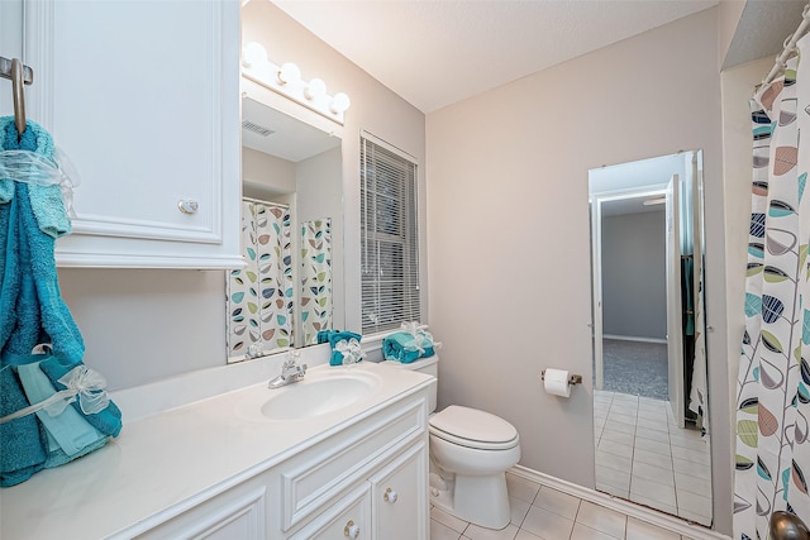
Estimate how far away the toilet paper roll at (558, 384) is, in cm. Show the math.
Edges: (556, 369), (556, 396)
Physical size ≈ 14.7 cm
Size in pixels = 396 - 369 = 27 px
Focal length ≈ 310 px
Depth = focal length · physical size / size in pixels = 310 · 14.7 / 27 = 168.8 cm
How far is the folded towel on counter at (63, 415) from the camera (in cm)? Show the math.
Edges: (17, 366), (109, 439)
Physical size ≈ 25.3 cm
Size in pixels = √((109 - 17)² + (439 - 366)²) = 117 px
Depth = focal length · physical size / size in pixels = 310 · 25.3 / 117 = 67.0 cm
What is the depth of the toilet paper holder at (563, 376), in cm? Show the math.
Edges: (540, 375), (582, 378)
Physical size ≈ 22.4 cm
Size in pixels = √((582 - 540)² + (378 - 375)²) = 42 px
Depth = focal length · physical size / size in pixels = 310 · 22.4 / 42 = 165.3 cm
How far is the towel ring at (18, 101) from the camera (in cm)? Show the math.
Edges: (15, 58), (21, 134)
Physical size ≈ 12.5 cm
Size in pixels = √((21 - 15)² + (134 - 58)²) = 76 px
Depth = focal length · physical size / size in pixels = 310 · 12.5 / 76 = 51.0 cm
